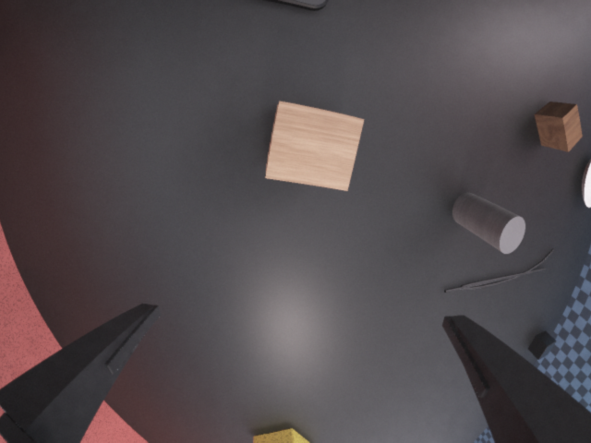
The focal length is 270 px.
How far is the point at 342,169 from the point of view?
0.145m

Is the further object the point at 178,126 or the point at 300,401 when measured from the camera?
the point at 300,401

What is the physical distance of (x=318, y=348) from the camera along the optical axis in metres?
0.260

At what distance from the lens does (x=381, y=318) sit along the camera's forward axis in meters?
0.255

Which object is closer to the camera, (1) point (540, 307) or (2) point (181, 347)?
(2) point (181, 347)

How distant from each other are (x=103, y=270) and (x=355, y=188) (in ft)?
0.772

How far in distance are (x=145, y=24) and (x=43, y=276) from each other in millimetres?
264

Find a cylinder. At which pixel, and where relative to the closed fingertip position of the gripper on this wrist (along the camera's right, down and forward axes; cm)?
[489, 221], offset (14.9, -3.2, 8.7)

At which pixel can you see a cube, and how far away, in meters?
(559,125), 0.160 meters

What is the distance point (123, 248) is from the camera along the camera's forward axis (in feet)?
0.657

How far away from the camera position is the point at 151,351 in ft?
0.802

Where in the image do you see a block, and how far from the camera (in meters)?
(313, 146), 0.139 meters

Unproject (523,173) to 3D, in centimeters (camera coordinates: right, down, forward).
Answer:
(23.9, -5.2, 21.0)

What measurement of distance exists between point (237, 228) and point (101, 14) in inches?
8.40

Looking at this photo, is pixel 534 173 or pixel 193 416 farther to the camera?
pixel 193 416

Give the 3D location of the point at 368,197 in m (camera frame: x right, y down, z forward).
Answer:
(0.057, -0.019, 0.205)

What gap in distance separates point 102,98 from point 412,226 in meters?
0.276

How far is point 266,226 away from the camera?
0.674ft

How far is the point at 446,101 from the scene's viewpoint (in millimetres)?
180

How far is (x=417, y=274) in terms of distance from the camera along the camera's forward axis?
0.239 meters
